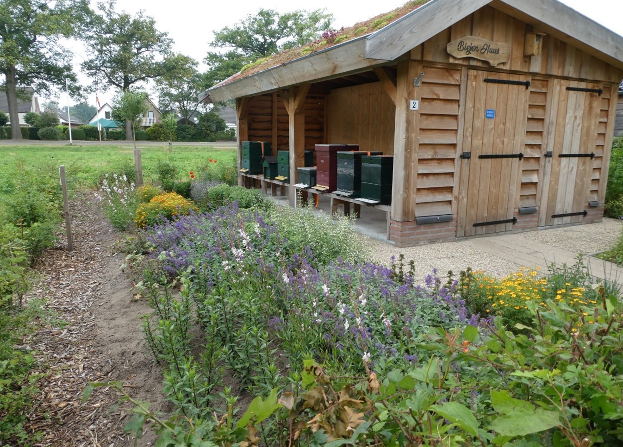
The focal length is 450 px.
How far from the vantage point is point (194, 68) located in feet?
179

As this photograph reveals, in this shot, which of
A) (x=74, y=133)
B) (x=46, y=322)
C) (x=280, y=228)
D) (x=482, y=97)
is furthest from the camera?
(x=74, y=133)

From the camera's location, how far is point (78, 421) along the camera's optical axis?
292cm

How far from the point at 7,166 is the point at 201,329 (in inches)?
628

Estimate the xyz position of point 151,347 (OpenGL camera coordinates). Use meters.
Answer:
(-1.23, -0.96, -3.45)

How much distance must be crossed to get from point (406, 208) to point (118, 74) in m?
53.2

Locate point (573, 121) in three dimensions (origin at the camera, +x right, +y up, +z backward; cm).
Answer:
(476, 186, -813)

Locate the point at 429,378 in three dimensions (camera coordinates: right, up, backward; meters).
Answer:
(0.33, -0.43, -1.25)

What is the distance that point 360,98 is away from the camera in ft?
37.7

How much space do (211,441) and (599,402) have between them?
3.15 ft

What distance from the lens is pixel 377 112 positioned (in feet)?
35.6

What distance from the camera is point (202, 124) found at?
158ft

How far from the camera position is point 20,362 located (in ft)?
11.0

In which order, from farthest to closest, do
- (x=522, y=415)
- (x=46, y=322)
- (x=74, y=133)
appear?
(x=74, y=133), (x=46, y=322), (x=522, y=415)

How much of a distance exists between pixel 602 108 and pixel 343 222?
621 cm

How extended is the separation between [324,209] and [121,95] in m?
28.8

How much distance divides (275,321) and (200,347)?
0.73 m

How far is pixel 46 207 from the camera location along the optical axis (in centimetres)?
715

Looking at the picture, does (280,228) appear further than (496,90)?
No

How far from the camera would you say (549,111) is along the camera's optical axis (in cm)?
779

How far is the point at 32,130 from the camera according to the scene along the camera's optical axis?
4247 centimetres

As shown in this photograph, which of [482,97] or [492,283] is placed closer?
[492,283]

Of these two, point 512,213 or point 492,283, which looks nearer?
point 492,283
